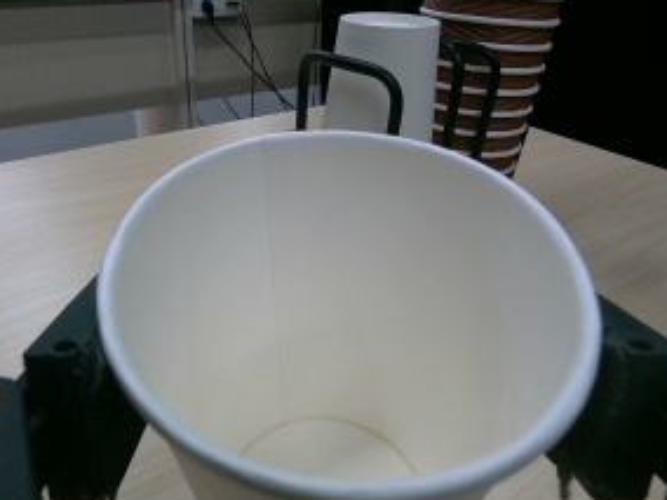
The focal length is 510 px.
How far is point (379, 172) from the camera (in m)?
0.101
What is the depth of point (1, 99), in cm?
146.8
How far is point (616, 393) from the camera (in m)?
0.069
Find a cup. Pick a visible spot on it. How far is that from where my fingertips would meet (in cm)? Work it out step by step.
Where the fingertips would meet: at (327, 285), depth: about 11.4 cm
Cup: at (351, 332), depth: about 13.2 cm
Forward = object depth - fingertip depth = 13.2 - 11.4 = 1.8 cm
Right of the fingertips: about 0.8 cm
Down from the fingertips: about 1.3 cm
Total distance = sqrt(forward^2 + right^2 + down^2) = sqrt(1.8^2 + 0.8^2 + 1.3^2) = 2.4 cm
